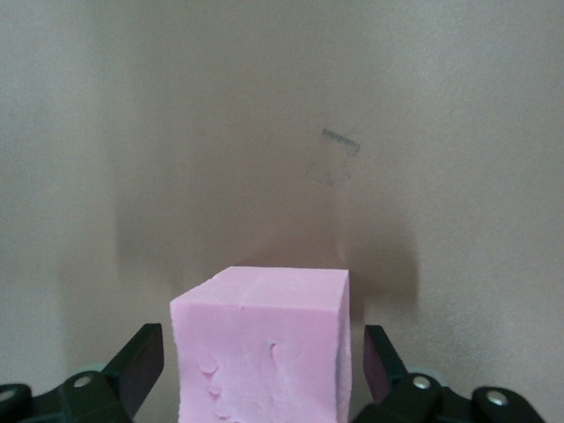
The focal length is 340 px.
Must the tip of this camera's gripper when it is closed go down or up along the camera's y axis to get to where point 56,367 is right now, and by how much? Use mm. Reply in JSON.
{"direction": "down", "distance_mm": 33}

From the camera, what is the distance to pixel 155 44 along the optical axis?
0.602 ft

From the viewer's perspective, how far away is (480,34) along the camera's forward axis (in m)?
0.148

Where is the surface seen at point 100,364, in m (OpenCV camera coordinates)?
(-0.111, 0.089, 0.203)

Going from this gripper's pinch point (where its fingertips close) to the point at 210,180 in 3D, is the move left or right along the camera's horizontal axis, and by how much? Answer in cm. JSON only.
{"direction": "left", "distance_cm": 2.9}

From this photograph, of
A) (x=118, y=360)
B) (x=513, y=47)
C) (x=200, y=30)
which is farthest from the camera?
(x=200, y=30)

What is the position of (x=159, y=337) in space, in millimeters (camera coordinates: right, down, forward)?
(-54, 53, 147)

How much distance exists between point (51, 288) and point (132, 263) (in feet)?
0.203

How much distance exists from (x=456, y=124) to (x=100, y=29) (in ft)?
0.643

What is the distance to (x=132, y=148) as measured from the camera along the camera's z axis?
0.191 m

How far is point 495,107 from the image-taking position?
14.9 centimetres

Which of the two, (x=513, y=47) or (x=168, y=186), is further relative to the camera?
(x=168, y=186)

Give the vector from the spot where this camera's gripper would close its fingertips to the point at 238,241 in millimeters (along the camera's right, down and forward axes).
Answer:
(-14, -49, 16)

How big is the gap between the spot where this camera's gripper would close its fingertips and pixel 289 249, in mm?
47

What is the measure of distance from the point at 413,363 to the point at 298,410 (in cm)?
7.5

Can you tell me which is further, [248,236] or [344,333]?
[248,236]

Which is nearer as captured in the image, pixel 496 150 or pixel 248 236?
pixel 496 150

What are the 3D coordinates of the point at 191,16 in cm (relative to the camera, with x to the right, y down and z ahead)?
(-4.9, -10.4, 17.8)

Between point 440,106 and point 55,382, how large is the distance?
273mm

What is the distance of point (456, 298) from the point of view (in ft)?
0.516

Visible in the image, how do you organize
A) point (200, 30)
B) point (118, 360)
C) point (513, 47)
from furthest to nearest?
1. point (200, 30)
2. point (513, 47)
3. point (118, 360)

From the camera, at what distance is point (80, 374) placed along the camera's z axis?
106 millimetres

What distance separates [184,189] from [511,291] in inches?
6.56

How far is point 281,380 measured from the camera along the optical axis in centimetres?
11.7

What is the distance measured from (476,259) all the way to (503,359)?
47 millimetres

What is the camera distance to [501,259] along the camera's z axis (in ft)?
0.499

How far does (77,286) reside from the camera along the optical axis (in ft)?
0.674
